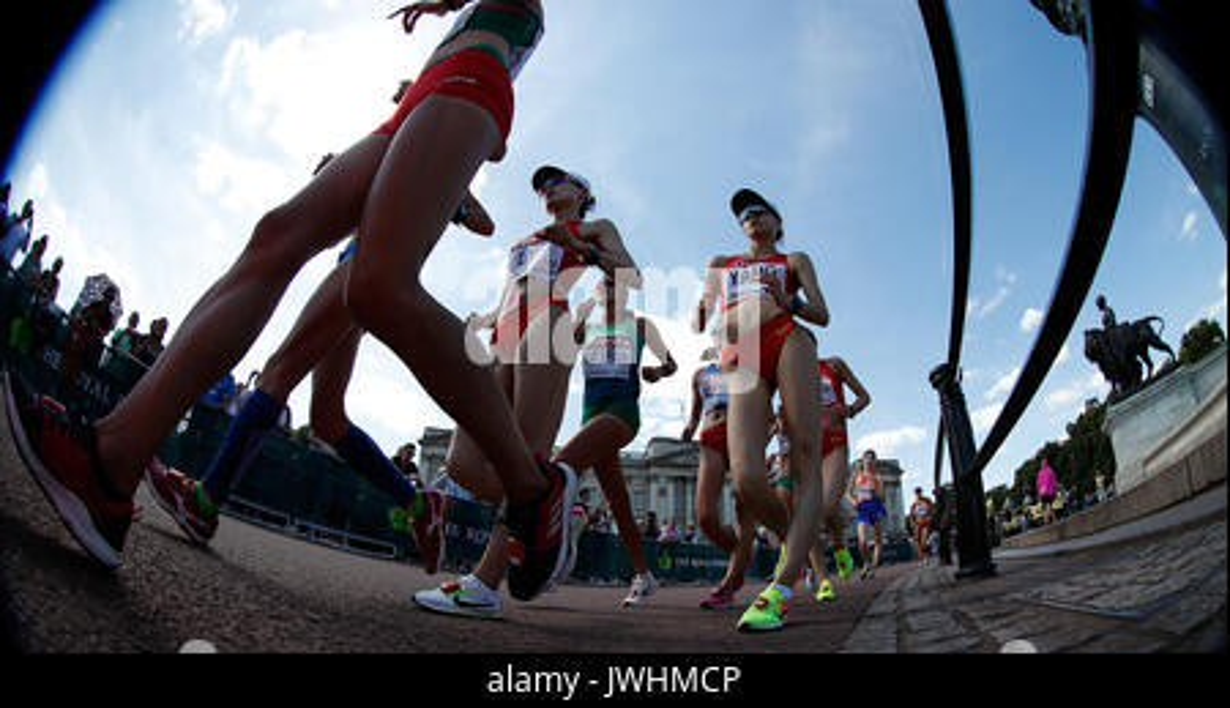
1. Give me the difference in range between the female race walker near (531,364) and the white running shoe near (463,600), the first being farther. (Unit: meters) Answer in a sentence.
The distance from the camera to the female race walker near (531,364) exceeds that to the white running shoe near (463,600) by 0.4 m.
2. How far away does the red athletic shorts near (460,83) sit from the point where this was shot (meters)? Answer in a sentence.
The estimated depth of the red athletic shorts near (460,83) from the camera is 1.4 m.
3. Find the depth of the sock near (241,444). (Unit: meters) Answer in a sentence.
The sock near (241,444) sits 1.8 m from the camera.
